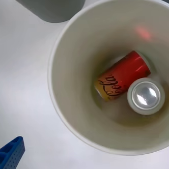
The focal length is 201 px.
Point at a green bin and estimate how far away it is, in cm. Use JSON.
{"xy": [107, 28], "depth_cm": 32.9}
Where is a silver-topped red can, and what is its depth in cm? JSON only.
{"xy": [144, 94], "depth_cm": 35.4}
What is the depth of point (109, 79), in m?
0.423
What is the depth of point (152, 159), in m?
0.459
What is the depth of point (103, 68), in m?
0.474
